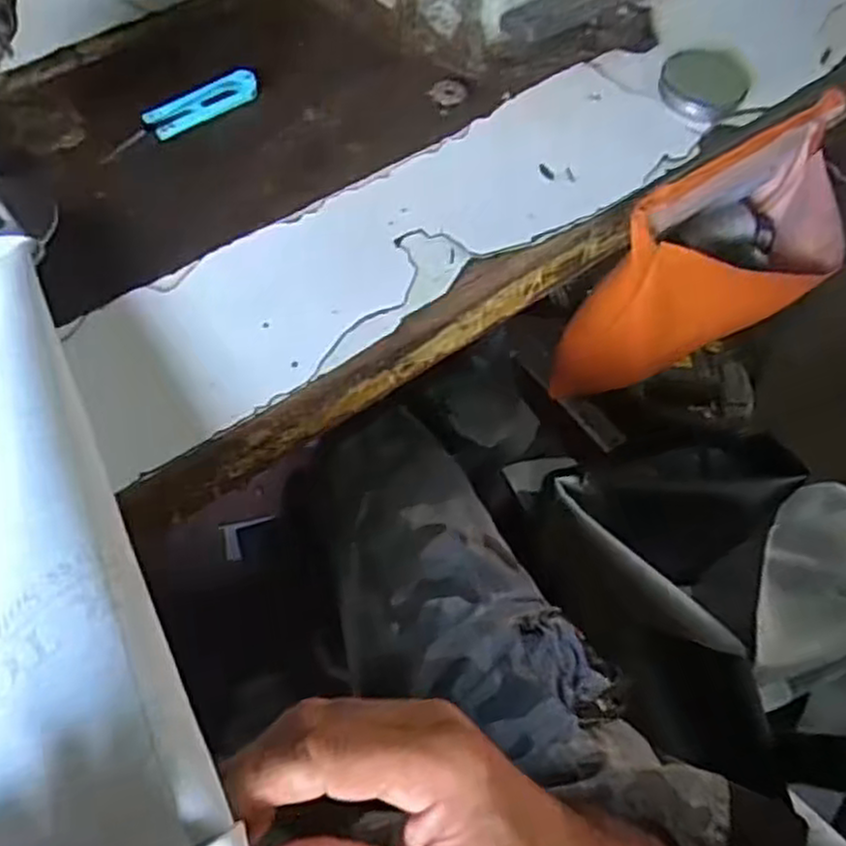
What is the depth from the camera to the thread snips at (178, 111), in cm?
44.9
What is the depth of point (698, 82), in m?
0.484
